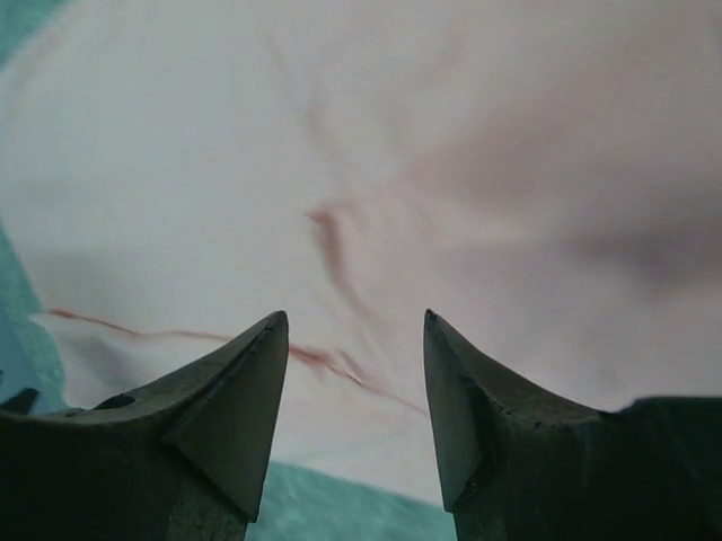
Q: Depth ordering question: the spot at <298, 240> in front of the spot at <173, 330> relative to the camera? Yes or no?
A: Yes
Q: Depth ordering question: the spot at <158, 272> in front of the spot at <509, 33> relative to the camera? Yes or no?
A: No
Q: Depth ordering question: the spot at <591, 386> in front of the spot at <170, 436> relative to the camera? Yes or no?
A: No
Q: Camera-to-spot at <201, 347> range? Report lengths in centimeters.
A: 34
Q: Estimate the true distance between the spot at <201, 347> and the spot at <509, 33>. Report lengths in centimeters.
A: 30
Q: what's the real distance the spot at <298, 240> to the spot at <591, 386>
Report lengths in centimeters.
A: 16
